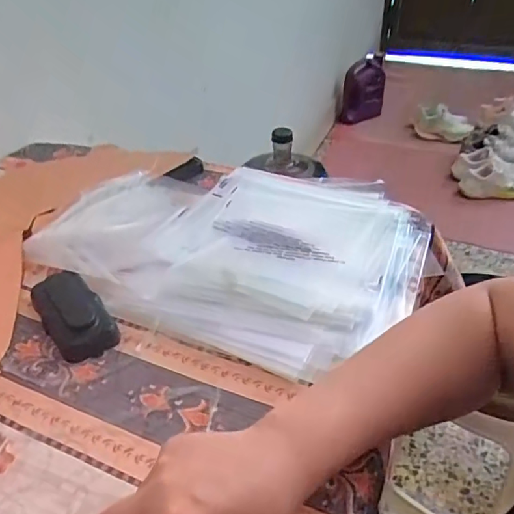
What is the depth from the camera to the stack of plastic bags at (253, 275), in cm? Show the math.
Edges: (25, 245), (420, 283)
Actual size parallel to the image plane ≈ 43.3 cm
Size in pixels = √((420 - 25)² + (283 - 245)²) = 397 px
Focal length ≈ 520 px
Depth = focal length × actual size / size in pixels = 520 × 43.3 / 397 = 56.7 cm
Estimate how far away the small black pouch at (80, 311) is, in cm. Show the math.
Edges: (46, 277), (100, 356)
Actual size parallel to the image plane ≈ 8.7 cm
Size in pixels = √((100 - 46)² + (356 - 277)²) = 96 px
Depth = focal length × actual size / size in pixels = 520 × 8.7 / 96 = 47.1 cm
